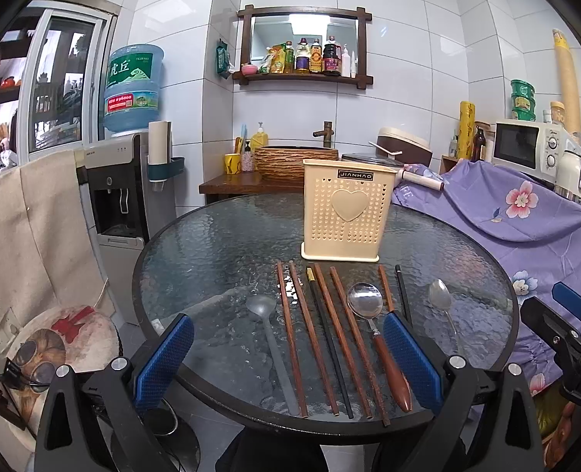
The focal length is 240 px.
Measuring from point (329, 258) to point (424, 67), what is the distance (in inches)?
56.38

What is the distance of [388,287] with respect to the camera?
30.4 centimetres

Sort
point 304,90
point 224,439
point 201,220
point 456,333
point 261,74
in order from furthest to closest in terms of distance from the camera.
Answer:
point 304,90, point 261,74, point 224,439, point 201,220, point 456,333

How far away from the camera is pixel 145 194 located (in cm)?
78.5

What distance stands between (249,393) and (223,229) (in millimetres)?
377

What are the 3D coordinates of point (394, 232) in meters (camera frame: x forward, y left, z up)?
(0.515, -0.242, 0.010)

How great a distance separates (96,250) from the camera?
833 millimetres

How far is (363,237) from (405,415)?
0.272 metres

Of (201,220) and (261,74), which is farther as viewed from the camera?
(261,74)

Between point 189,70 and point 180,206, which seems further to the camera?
point 180,206

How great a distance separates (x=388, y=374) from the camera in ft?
0.582

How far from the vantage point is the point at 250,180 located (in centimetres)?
101.6

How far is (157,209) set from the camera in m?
0.888

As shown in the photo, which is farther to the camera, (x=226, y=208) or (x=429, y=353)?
(x=226, y=208)

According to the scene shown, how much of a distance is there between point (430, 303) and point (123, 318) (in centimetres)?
138.8

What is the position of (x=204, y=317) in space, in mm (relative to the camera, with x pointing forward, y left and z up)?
(251, 101, -95)

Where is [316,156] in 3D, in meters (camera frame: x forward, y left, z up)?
(0.898, -0.103, 0.317)

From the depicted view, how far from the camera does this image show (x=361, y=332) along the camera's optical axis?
0.236 m

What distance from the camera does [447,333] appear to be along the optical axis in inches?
8.80

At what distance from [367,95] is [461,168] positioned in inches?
25.63

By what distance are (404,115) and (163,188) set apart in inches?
52.53

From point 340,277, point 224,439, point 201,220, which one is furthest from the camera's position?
point 224,439

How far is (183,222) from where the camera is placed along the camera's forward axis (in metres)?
0.527
